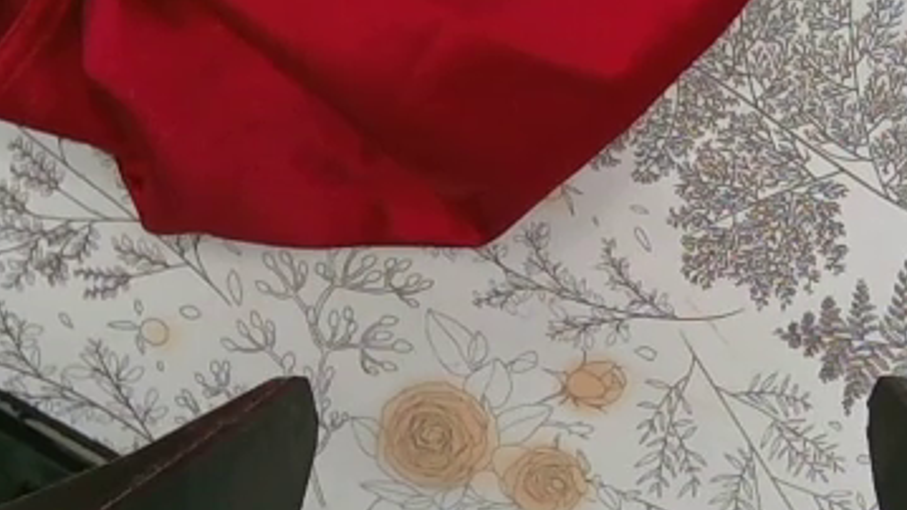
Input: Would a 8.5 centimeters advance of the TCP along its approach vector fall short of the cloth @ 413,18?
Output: Yes.
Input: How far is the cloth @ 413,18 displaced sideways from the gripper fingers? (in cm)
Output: 4.5 centimeters left.
